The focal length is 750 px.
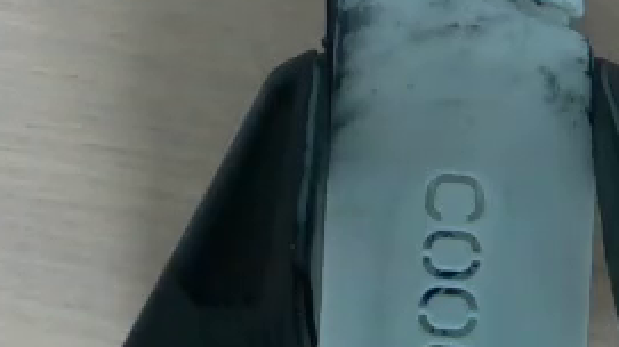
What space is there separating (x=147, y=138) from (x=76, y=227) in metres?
0.020

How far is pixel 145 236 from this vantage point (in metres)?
0.139

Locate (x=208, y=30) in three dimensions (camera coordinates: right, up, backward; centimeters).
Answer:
(-1.9, 2.7, -14.0)

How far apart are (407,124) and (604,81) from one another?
0.031 meters

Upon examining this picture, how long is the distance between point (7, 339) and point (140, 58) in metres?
0.055

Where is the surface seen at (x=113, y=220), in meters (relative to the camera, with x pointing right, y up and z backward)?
(-0.035, -0.008, -0.140)

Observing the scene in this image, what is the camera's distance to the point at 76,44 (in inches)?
5.60

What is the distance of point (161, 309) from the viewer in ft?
0.264

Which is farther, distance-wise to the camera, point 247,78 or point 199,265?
point 247,78

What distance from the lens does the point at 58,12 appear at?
0.469 ft

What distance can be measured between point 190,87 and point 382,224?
1.87 inches

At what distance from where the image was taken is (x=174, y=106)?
14.0cm

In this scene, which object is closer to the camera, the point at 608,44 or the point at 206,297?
the point at 206,297

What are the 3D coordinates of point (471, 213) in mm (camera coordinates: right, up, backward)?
(25, -6, -114)

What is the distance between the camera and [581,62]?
0.373 feet

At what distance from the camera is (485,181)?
0.372 ft

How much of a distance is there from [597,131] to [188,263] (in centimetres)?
6.5

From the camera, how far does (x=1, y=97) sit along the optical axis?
0.469ft

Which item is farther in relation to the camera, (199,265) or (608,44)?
(608,44)

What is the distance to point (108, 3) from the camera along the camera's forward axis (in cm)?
14.2

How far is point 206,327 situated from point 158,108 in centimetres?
7.0
